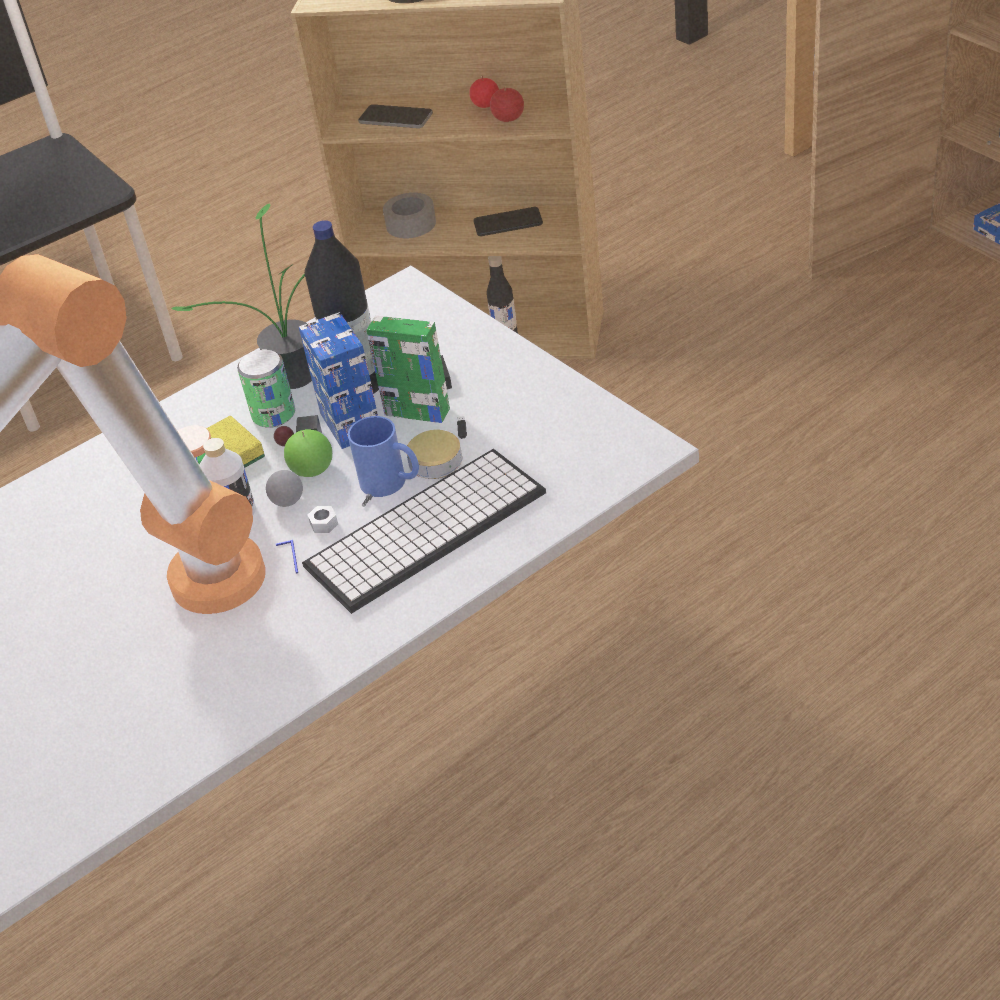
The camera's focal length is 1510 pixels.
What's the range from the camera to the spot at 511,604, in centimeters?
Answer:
296 cm.
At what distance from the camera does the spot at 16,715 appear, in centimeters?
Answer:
208 cm.
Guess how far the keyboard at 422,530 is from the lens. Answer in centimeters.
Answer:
224 cm.
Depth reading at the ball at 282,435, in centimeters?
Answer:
242 cm.
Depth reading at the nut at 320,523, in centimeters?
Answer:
227 cm.
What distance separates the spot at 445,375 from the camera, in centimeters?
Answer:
249 cm.
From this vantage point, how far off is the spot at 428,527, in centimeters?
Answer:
224 cm.
